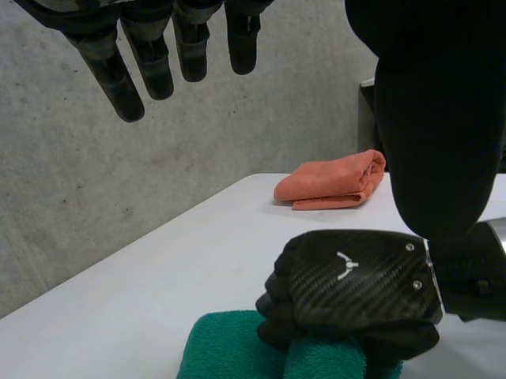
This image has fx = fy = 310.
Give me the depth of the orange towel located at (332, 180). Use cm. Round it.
62 centimetres.

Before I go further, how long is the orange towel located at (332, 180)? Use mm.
251 millimetres.

